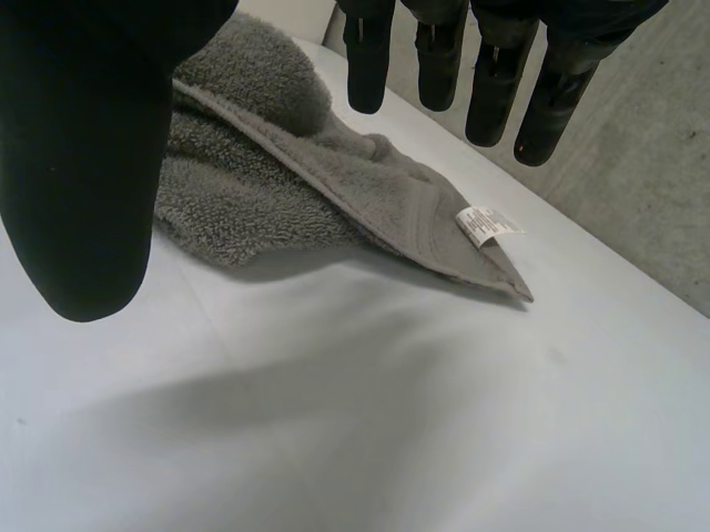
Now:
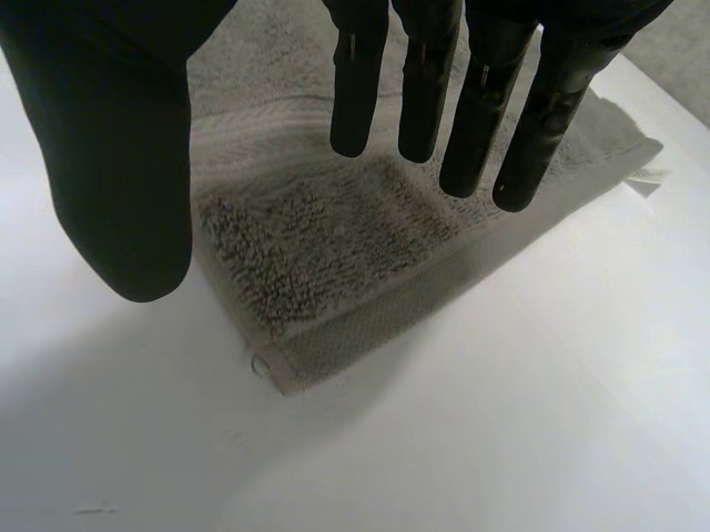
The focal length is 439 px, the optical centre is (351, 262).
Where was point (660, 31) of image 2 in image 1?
out of view
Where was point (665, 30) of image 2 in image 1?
out of view
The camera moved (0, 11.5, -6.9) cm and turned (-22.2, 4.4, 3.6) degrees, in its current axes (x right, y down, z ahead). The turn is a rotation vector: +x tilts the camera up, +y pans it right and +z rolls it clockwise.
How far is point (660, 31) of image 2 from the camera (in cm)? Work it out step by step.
Same point in image 1: out of view, so can't triangulate
Estimated depth ≈ 54.0 cm
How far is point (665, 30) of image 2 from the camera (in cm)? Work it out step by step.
Same point in image 1: out of view, so can't triangulate
Estimated depth ≈ 53.6 cm
